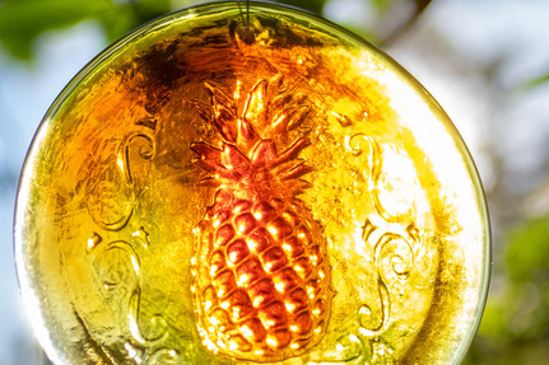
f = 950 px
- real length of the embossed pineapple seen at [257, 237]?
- Approx. 6.3 cm
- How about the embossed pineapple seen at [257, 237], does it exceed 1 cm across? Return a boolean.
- True
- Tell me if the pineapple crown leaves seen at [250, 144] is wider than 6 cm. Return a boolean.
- False
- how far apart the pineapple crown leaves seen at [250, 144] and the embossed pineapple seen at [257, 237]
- Approx. 2.2 cm
